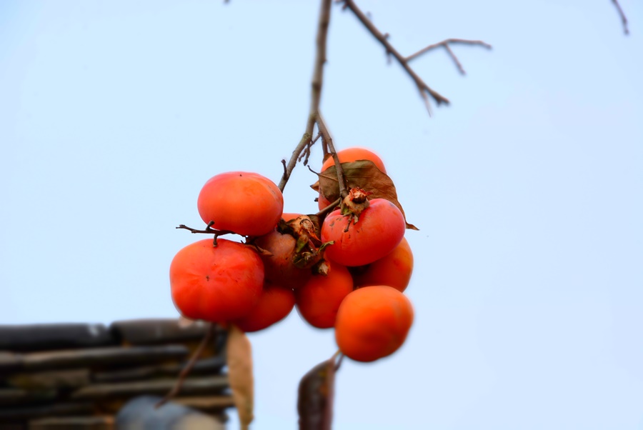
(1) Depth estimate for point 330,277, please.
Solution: 80.1 cm, roughly.
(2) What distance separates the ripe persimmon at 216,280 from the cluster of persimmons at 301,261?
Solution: approx 7.0 cm
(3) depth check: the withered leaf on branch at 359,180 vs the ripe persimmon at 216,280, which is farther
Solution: The withered leaf on branch is the more distant one.
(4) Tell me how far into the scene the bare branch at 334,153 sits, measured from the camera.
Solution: Its depth is about 84.8 cm.
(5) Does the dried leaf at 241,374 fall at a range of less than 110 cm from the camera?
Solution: Yes.
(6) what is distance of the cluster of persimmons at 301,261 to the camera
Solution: The cluster of persimmons at 301,261 sits about 77.9 cm away.
